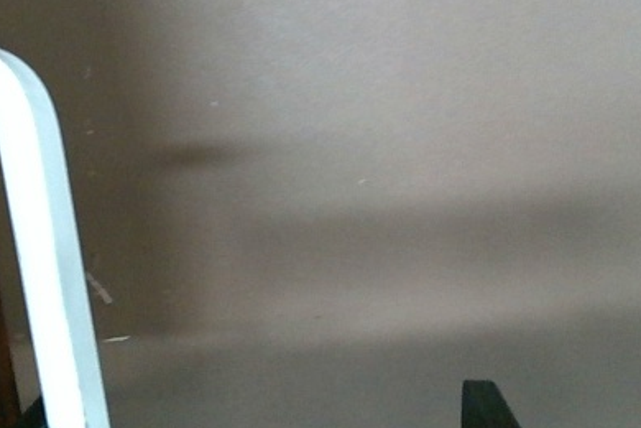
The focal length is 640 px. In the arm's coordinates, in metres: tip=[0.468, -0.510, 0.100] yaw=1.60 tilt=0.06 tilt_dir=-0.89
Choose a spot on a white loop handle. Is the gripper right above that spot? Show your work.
White loop handle: pixel (48, 297)
Spot straight below the gripper: (304, 269)
Offset right in the image ≈ -0.038 m
Offset up in the image ≈ 0.040 m, after correcting for the viewing angle (in raw pixels, the point is below the landing spot)
Image right, in the arm's axes = (cos(yaw), sin(yaw)) = (cos(1.60), sin(1.60)) = (-0.029, 1.000)
Image up, in the arm's axes = (-sin(yaw), cos(yaw)) = (-1.000, -0.029)
Move = offset right × image right + offset up × image up = -0.038 × (-0.029, 1.000) + 0.040 × (-1.000, -0.029) = (-0.039, -0.039) m
Target = tip + move = (0.468, -0.510) + (-0.039, -0.039) = (0.429, -0.549) m
Length of the move = √((-0.039)² + (-0.039)²) = 0.055 m
Lined up (within 0.02 m)? 0.055 ≥ 0.02, so no
